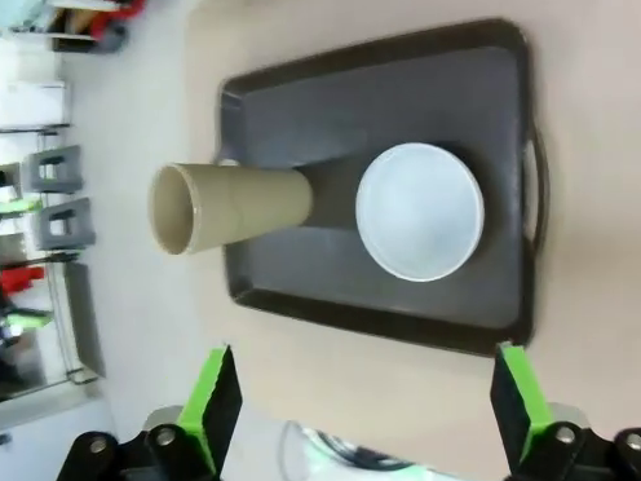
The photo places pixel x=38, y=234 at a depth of 3.20 m.
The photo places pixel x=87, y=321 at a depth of 3.44 m.
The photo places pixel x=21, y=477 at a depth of 2.70 m.
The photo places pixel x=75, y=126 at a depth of 3.21 m.
